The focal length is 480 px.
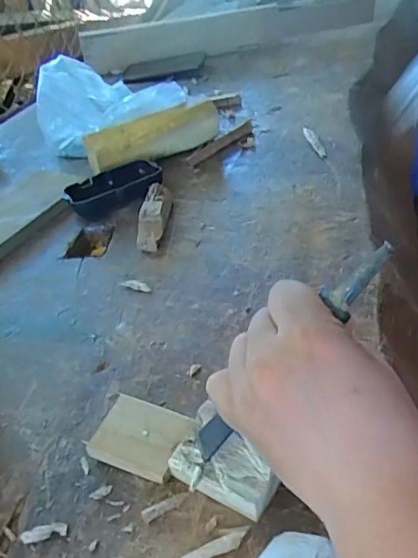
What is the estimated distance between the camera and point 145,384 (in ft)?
1.139

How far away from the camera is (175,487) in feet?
0.922

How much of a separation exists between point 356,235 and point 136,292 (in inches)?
8.52

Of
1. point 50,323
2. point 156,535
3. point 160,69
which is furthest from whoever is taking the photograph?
point 160,69

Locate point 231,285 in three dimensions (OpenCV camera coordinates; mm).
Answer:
(20, 6, 426)

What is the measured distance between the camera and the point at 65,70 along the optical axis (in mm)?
627

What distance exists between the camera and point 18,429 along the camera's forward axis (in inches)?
12.82

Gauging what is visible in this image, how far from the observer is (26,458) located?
1.006 feet

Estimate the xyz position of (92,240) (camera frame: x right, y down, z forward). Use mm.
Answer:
(-126, -41, 524)

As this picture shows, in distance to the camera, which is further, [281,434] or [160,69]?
[160,69]

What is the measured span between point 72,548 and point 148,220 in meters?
0.308

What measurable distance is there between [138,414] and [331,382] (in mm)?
153

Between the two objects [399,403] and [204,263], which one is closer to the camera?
[399,403]

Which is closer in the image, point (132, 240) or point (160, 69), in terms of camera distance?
point (132, 240)

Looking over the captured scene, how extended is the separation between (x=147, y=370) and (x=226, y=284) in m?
0.113

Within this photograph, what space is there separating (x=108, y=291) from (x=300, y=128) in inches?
15.09

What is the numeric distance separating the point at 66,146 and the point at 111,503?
0.515 m

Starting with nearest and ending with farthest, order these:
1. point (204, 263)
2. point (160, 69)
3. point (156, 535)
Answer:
point (156, 535)
point (204, 263)
point (160, 69)

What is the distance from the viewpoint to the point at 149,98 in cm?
62.7

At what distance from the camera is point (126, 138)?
601 millimetres

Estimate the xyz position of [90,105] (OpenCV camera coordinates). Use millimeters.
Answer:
(-149, -217, 625)

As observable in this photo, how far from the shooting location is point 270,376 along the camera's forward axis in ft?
0.698

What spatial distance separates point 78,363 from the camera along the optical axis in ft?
1.215
